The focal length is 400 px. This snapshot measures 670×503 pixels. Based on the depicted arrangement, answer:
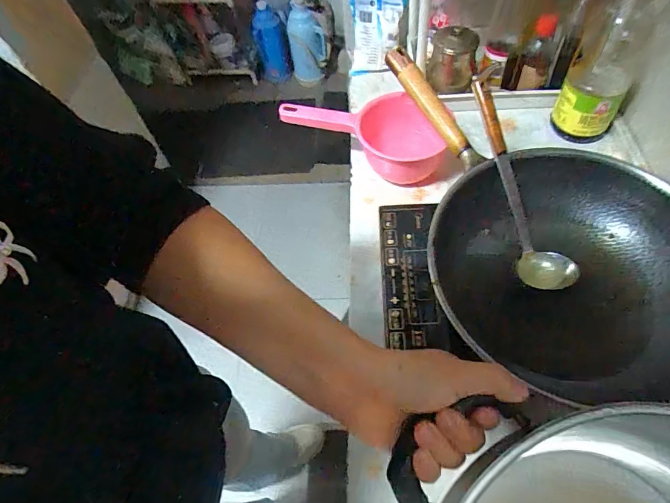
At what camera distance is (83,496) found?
316mm

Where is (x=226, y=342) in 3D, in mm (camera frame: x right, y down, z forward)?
(-70, 60, 273)

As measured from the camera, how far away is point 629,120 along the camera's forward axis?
623 millimetres

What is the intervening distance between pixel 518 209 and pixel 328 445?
865mm

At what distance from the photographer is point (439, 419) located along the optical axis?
0.23 metres

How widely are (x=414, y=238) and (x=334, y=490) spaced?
831mm

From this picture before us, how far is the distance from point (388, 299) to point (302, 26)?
146.2 centimetres

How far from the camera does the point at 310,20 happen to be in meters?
1.57

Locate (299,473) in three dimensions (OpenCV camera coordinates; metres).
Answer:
(-0.091, 0.588, 1.083)

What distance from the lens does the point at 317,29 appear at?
5.194 ft

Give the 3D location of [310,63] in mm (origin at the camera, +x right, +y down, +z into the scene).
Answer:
(-100, -799, 1733)

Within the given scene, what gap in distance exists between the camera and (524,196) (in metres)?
0.52

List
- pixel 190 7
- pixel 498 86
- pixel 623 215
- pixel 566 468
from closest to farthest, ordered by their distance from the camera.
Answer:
pixel 566 468, pixel 623 215, pixel 498 86, pixel 190 7

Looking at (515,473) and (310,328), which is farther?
(515,473)

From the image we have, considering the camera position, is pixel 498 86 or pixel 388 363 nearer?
pixel 388 363

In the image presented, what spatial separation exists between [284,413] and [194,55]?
1582mm

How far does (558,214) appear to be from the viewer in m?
0.51

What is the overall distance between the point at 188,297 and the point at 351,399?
134 mm

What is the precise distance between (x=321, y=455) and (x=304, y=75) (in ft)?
4.90

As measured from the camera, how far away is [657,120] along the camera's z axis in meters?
0.57

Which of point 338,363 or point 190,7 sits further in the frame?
point 190,7

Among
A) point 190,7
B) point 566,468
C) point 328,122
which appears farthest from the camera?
point 190,7

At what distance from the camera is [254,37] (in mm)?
1724
